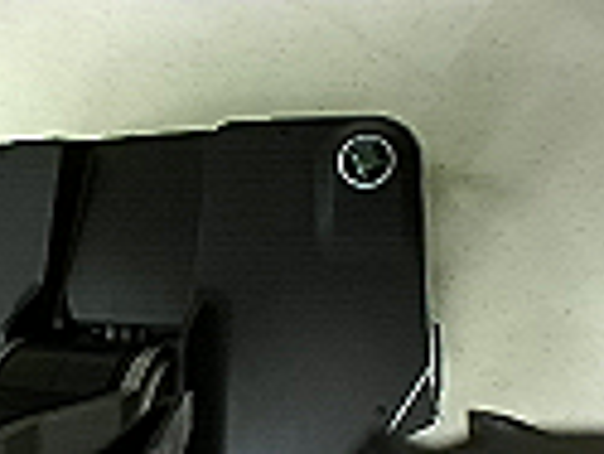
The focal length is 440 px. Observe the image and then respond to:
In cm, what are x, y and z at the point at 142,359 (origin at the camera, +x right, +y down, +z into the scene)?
(-14.3, 12.0, 37.9)

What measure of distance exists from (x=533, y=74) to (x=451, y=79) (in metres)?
0.12

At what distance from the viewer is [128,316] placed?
48.2 centimetres

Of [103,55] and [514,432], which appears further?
[103,55]

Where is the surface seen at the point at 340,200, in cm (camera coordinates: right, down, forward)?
(3.7, -2.6, 43.8)

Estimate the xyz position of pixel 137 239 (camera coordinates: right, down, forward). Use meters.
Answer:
(-0.195, 0.014, 0.502)

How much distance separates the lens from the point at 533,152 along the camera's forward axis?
27.53 inches

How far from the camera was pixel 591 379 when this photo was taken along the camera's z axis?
66.1 centimetres

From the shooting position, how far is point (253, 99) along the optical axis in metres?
0.78

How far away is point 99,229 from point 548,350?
64.9 centimetres

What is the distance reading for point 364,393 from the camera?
0.41 m

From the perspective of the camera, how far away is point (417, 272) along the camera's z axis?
1.383 feet

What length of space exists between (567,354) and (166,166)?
622 mm

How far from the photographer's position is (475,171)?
0.71 meters

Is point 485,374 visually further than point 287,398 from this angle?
Yes

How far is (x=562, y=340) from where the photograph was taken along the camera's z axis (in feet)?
2.20

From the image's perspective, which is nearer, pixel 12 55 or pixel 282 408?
pixel 282 408

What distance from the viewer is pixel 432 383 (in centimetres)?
40.8

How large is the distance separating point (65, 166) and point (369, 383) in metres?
0.43

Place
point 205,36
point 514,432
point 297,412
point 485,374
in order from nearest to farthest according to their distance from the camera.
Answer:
point 514,432
point 297,412
point 485,374
point 205,36

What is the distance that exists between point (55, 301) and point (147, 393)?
23.3 centimetres

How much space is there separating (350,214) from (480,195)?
1.160ft

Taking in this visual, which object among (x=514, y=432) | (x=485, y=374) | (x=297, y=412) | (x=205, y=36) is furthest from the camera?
(x=205, y=36)
